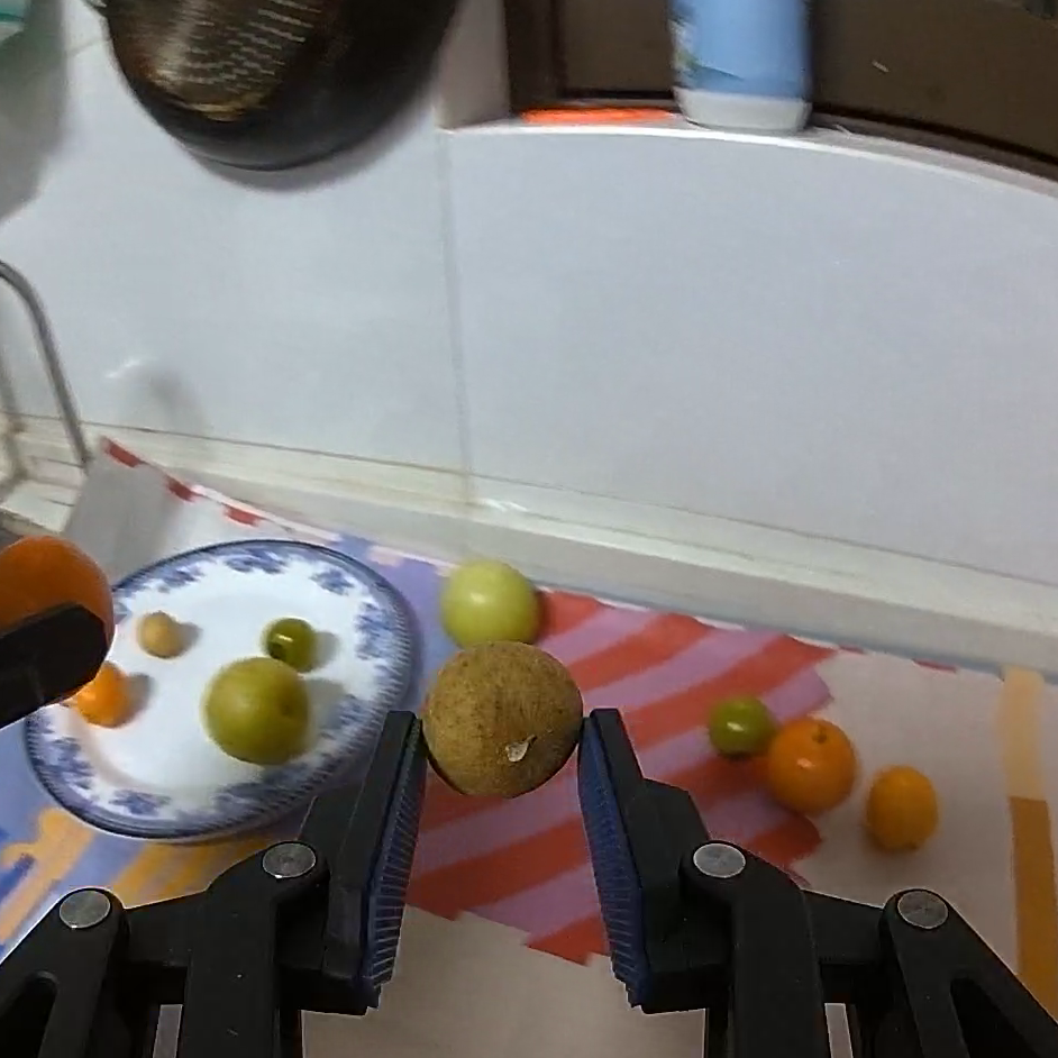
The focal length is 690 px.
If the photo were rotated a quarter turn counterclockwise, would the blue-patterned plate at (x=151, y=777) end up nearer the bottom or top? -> bottom
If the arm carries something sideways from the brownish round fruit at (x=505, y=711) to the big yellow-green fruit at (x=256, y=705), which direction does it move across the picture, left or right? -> left
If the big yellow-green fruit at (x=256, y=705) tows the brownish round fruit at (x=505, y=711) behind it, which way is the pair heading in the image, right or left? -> left
